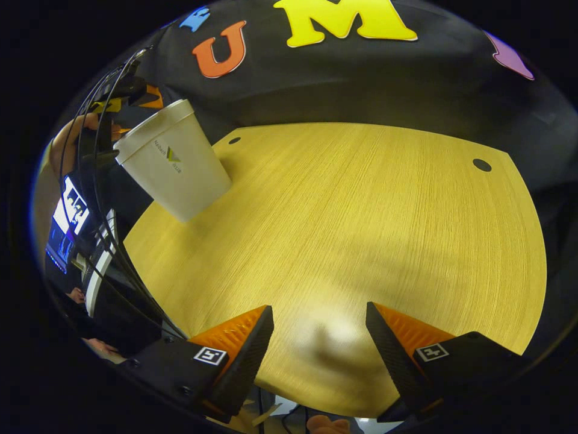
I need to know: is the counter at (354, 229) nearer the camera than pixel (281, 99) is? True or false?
true

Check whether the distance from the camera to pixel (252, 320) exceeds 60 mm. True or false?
true

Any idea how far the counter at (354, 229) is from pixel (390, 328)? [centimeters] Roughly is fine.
about 21 cm

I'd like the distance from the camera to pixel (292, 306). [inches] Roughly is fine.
about 9 in

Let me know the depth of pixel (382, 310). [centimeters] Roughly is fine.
about 12 cm

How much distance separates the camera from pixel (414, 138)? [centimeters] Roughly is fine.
about 40 cm

